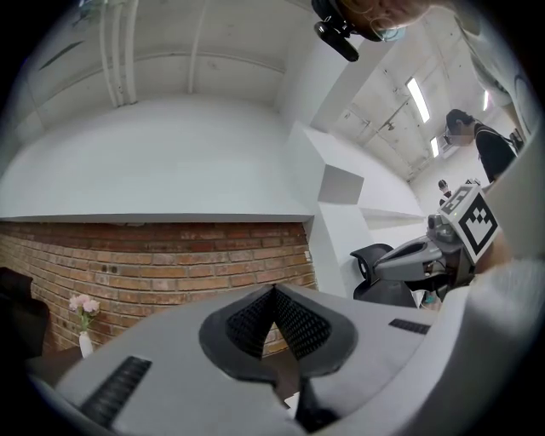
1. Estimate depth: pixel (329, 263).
Roughly 0.620 m.
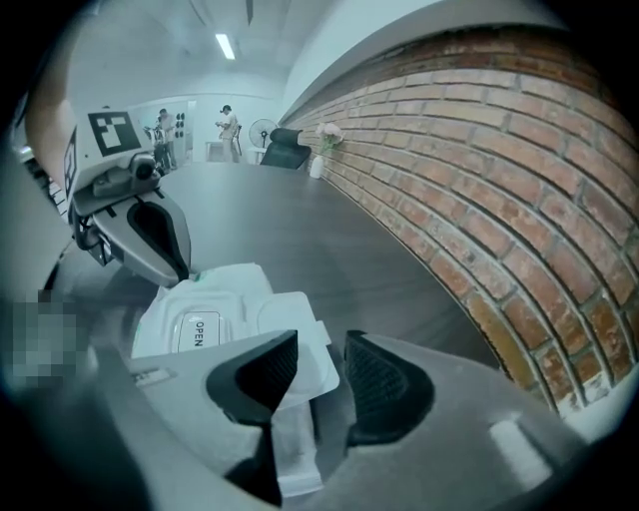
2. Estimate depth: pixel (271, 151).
Roughly 1.213 m.
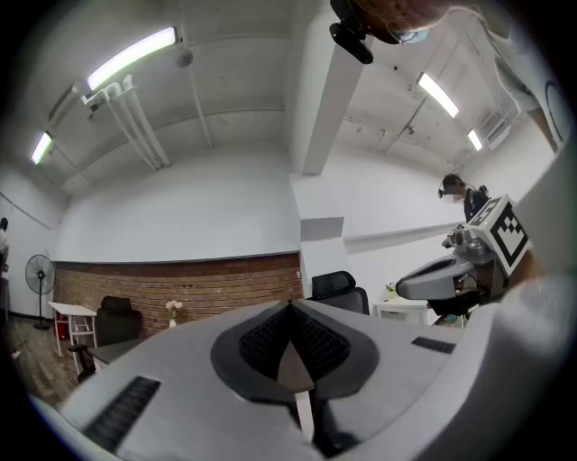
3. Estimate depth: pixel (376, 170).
Roughly 1.919 m.
